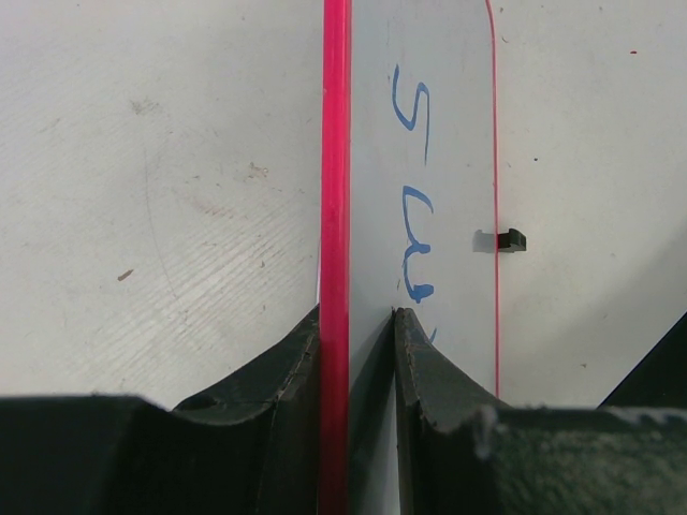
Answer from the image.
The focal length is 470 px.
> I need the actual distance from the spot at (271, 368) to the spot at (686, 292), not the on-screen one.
Best guess: 48.3 cm.
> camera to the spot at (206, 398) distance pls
Looks like 8.0 cm.
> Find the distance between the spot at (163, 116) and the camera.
37.2 cm or so.
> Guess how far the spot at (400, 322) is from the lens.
Roughly 12.7 cm from the viewpoint.
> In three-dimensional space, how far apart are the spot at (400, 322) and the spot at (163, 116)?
That's roughly 31.6 cm.
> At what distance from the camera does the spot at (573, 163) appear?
I'd say 42.0 cm.
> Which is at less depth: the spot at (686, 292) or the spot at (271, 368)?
Going with the spot at (271, 368).
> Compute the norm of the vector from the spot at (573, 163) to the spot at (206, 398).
Just about 43.1 cm.
